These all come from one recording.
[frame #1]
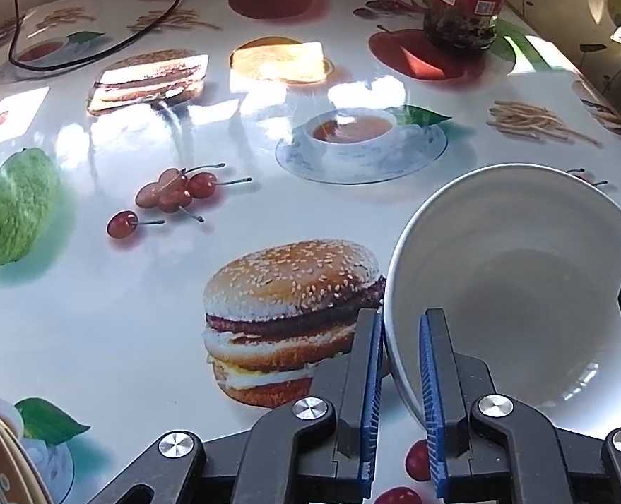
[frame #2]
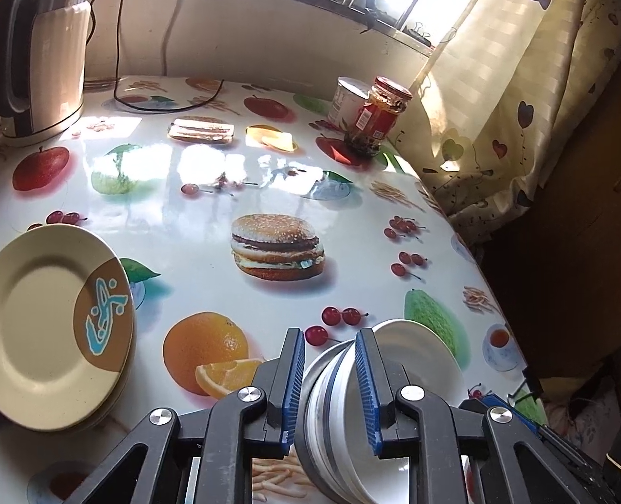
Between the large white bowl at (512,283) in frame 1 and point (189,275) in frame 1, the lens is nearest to the large white bowl at (512,283) in frame 1.
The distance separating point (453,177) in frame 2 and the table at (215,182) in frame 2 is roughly 21 in.
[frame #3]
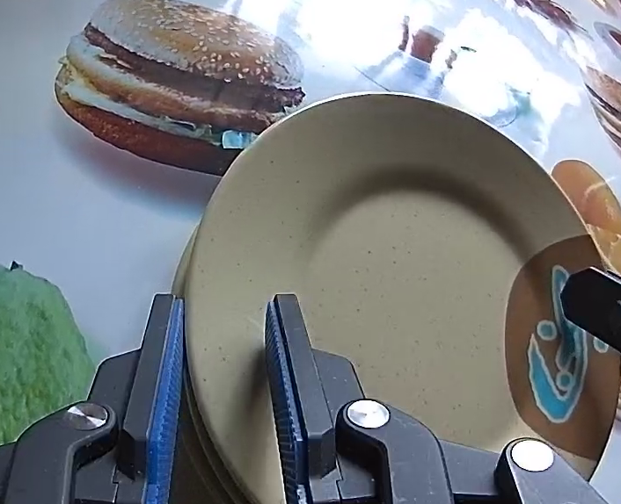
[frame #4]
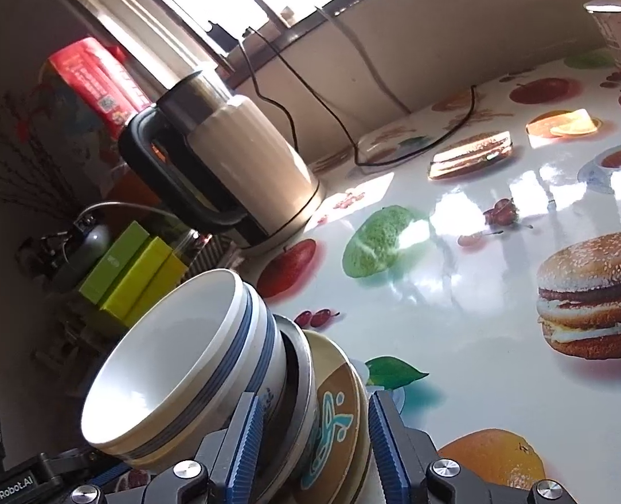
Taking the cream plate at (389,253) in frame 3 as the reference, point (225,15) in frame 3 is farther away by 2 in.
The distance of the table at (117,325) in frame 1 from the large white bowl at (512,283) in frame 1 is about 7 in.
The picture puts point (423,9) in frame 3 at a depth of 11 in.
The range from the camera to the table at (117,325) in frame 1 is 8 in.
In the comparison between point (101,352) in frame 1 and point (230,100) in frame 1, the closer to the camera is point (101,352) in frame 1.
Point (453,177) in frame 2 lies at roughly 24 in from the camera.
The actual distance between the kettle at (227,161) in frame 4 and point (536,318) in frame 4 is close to 14 in.
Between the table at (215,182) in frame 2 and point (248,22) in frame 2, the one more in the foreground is the table at (215,182) in frame 2.
